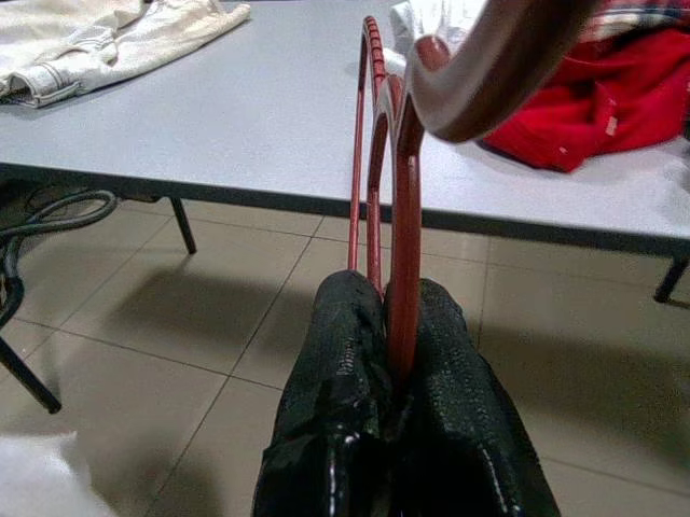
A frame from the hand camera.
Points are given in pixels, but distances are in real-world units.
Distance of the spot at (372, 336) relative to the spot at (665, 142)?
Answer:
Between the spot at (665, 142) and the spot at (372, 336), the distance is 35.7 centimetres.
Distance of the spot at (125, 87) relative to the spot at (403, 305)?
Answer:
Between the spot at (403, 305) and the spot at (125, 87), the distance is 55.8 centimetres.
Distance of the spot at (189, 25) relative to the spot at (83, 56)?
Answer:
Between the spot at (83, 56) and the spot at (189, 25), the distance is 21.7 centimetres.
